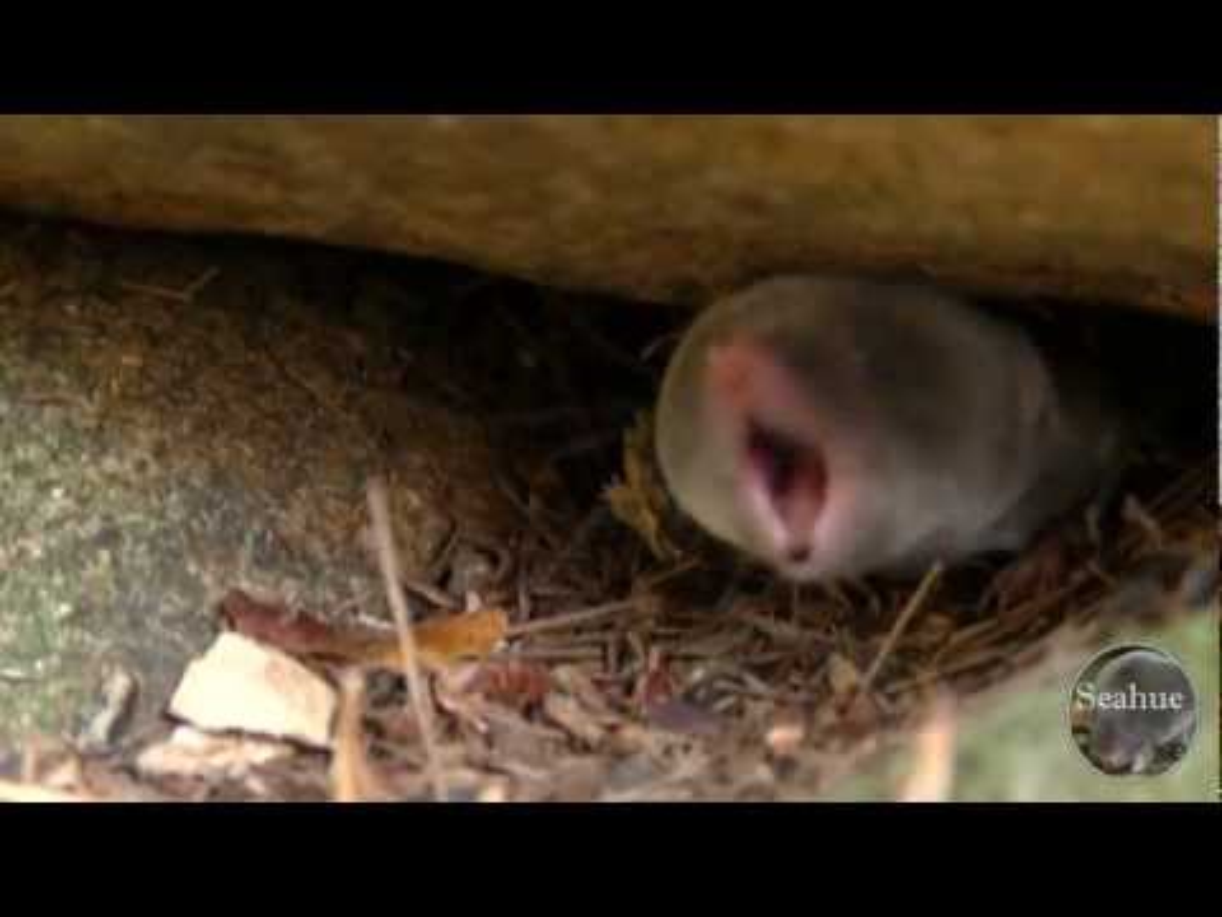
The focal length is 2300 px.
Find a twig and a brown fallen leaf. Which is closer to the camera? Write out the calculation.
Twig: pixel (403, 630), depth: about 20.0 cm
Brown fallen leaf: pixel (365, 638), depth: about 23.5 cm
Comparison: 20.0 < 23.5
Closer to the camera: twig
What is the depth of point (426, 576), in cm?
24.7
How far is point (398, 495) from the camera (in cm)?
25.1
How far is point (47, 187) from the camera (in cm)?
23.6
